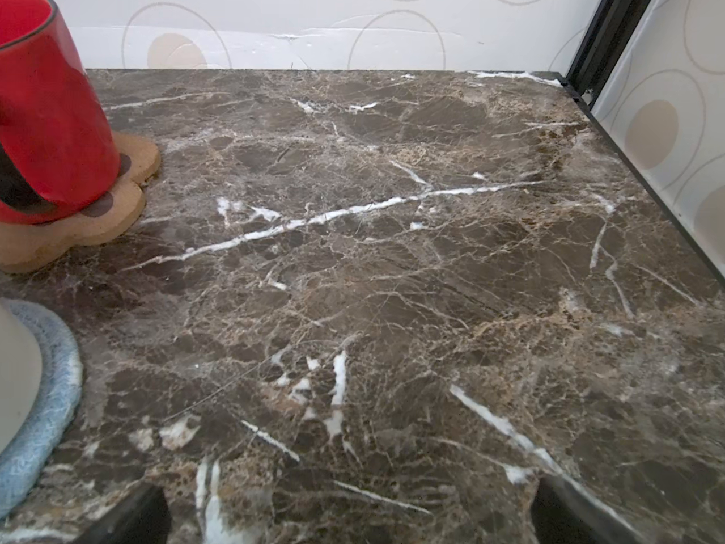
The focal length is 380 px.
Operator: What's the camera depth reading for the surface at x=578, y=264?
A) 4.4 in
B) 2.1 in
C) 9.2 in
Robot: C
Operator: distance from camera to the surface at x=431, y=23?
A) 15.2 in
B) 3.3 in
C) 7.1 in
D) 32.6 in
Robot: A
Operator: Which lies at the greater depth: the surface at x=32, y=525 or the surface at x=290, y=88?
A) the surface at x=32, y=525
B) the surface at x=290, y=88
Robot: B
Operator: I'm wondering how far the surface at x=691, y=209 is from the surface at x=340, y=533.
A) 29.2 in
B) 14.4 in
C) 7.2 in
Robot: B
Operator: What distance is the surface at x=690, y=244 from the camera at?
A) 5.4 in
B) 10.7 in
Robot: B
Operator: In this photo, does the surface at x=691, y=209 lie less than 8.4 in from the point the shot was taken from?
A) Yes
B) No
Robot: B
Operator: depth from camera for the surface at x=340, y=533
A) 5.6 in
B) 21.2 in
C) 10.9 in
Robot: A
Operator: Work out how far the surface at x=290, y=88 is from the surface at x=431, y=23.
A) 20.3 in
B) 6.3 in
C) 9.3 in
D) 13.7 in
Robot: B
